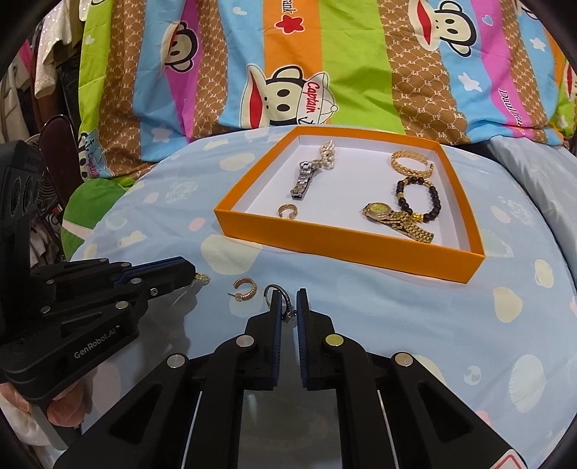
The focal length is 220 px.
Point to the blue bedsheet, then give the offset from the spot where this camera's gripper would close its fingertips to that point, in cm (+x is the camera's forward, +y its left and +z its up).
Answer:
(414, 317), offset (-0.9, -7.8, -1.1)

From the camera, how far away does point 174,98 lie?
0.478 metres

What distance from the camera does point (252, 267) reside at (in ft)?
0.543

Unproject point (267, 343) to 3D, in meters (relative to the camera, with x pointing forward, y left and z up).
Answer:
(0.080, 0.009, -0.039)

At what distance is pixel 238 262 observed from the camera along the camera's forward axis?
0.170 metres

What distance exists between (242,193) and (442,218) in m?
0.192

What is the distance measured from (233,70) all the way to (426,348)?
24.24 inches

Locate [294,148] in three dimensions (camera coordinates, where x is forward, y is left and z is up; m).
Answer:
(0.297, -0.007, 0.134)

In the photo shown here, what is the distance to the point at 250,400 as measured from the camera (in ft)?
0.334

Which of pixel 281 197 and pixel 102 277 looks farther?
pixel 281 197

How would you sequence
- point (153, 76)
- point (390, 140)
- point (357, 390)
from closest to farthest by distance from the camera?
1. point (357, 390)
2. point (390, 140)
3. point (153, 76)

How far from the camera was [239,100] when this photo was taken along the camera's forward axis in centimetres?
43.7

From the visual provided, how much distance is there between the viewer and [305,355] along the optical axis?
7.5cm

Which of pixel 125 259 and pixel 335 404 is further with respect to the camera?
pixel 125 259

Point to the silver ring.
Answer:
(287, 299)

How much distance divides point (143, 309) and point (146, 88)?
1.960 ft

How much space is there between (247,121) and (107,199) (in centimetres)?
39.8

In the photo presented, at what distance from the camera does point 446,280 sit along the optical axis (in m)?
0.133

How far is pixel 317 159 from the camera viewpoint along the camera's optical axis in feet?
0.903
